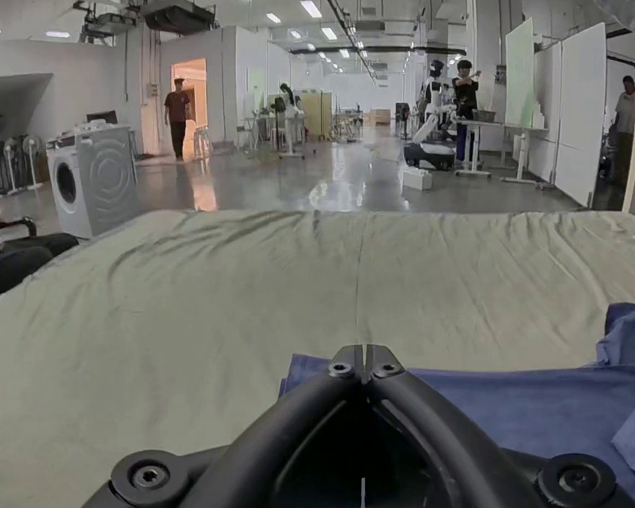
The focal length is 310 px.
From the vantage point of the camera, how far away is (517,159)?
4042 millimetres

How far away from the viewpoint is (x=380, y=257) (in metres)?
0.72

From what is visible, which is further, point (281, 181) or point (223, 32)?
point (223, 32)

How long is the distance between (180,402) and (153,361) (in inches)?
4.01

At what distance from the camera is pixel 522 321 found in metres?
0.45

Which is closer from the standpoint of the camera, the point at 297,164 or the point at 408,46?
the point at 297,164

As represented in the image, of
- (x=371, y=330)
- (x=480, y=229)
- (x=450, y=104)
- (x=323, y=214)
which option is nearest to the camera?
(x=371, y=330)

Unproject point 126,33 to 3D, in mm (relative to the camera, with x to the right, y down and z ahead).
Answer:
(-4714, -4811, 5191)

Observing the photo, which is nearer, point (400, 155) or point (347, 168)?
point (347, 168)

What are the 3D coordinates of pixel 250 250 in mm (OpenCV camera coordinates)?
(-169, -5, 787)

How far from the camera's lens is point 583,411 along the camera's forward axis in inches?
10.40

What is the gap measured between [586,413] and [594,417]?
0.041 ft

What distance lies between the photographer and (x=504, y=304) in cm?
49.9

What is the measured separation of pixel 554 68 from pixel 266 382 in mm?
4053

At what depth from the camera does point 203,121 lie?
6722 millimetres

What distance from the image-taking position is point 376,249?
29.72 inches

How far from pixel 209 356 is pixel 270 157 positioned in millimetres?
5386

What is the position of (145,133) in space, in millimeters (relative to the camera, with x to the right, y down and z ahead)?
(-4085, -2611, 6225)

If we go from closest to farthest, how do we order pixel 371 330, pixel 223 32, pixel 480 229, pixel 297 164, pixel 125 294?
pixel 371 330 < pixel 125 294 < pixel 480 229 < pixel 297 164 < pixel 223 32

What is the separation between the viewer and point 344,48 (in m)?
6.28

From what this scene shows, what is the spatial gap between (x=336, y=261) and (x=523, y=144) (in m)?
3.93

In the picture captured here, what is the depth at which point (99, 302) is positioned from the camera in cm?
56.5
